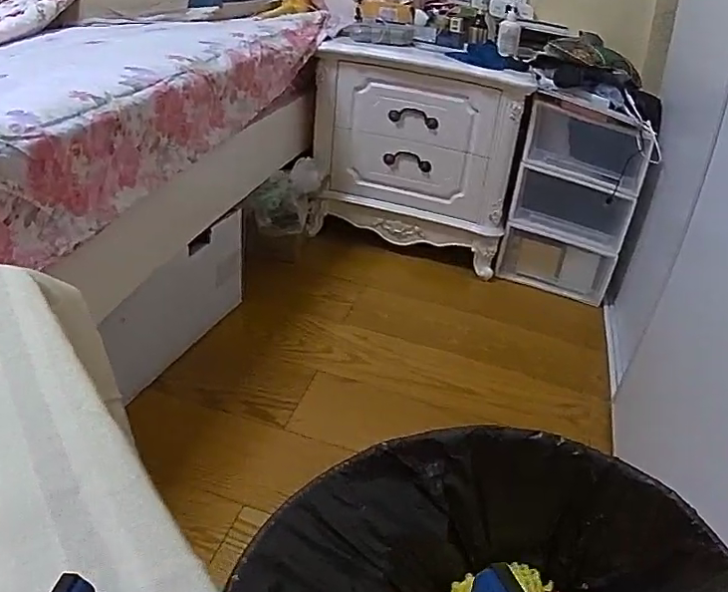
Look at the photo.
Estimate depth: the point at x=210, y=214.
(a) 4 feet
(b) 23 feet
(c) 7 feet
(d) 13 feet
(a)
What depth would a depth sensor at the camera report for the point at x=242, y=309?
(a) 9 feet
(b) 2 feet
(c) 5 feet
(c)
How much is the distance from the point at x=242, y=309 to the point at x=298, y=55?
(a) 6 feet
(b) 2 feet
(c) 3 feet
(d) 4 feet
(b)
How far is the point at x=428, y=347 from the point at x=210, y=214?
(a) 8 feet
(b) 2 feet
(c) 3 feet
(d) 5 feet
(b)
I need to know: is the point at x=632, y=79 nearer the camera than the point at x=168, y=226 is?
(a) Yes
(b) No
(b)
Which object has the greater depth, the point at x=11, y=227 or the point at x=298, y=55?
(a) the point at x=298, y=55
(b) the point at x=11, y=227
(a)
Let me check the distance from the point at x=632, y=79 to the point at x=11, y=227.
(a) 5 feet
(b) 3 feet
(a)
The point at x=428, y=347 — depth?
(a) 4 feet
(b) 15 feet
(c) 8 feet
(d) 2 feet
(a)
